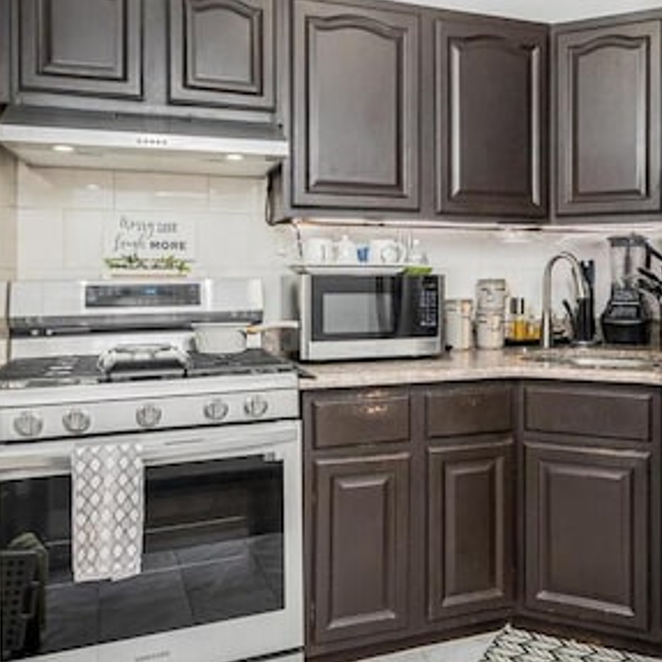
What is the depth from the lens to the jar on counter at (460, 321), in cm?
302.1
